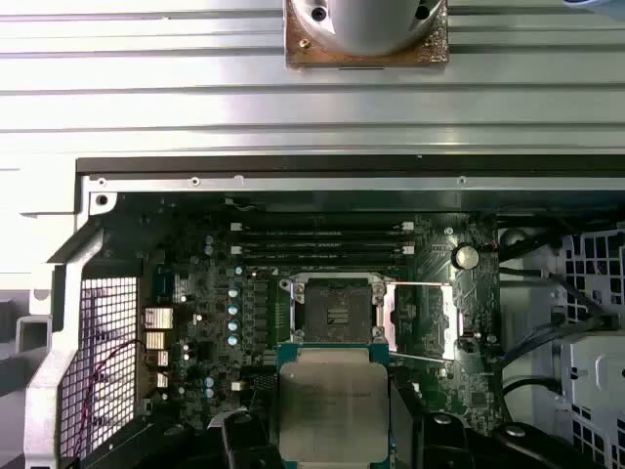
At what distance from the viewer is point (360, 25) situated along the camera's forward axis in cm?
33.0

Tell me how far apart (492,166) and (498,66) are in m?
0.233

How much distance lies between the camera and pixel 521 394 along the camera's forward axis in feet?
1.135

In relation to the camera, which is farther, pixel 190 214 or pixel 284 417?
pixel 190 214

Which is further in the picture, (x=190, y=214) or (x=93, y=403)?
(x=190, y=214)

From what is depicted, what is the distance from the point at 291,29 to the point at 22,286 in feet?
1.153

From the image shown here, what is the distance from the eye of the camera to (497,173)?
7.76 inches

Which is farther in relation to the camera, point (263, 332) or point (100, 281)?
point (263, 332)

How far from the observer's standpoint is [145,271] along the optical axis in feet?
1.054

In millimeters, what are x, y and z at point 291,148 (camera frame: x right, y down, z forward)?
(-18, -86, 369)

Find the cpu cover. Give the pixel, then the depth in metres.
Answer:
(421, 319), 0.340 metres

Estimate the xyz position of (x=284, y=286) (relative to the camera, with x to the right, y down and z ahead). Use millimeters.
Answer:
(-23, 43, 343)

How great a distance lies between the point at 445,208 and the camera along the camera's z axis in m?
0.331

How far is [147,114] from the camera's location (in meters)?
0.374

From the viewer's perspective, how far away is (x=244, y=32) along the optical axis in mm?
381

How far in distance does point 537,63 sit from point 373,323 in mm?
294

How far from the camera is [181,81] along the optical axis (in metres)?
0.377

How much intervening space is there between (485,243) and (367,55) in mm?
205
